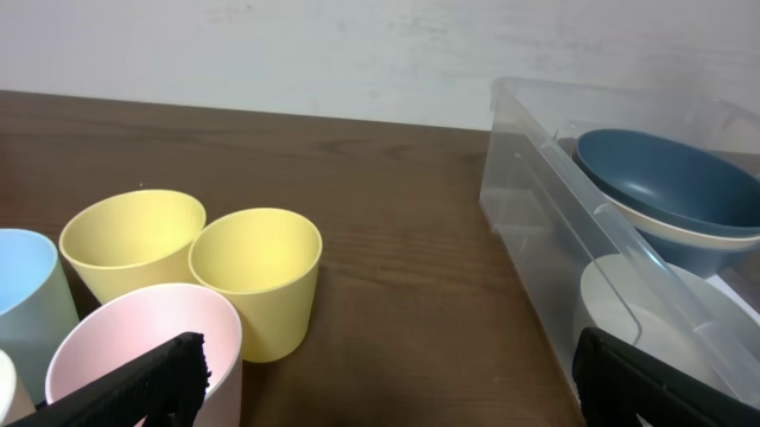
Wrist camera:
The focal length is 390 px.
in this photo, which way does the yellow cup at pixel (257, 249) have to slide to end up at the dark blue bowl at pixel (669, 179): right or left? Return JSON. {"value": "right"}
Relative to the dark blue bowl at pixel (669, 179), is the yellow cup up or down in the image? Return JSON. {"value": "down"}
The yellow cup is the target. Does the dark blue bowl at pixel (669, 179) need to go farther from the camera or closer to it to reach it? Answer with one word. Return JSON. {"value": "closer"}
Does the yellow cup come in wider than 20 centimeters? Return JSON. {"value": false}
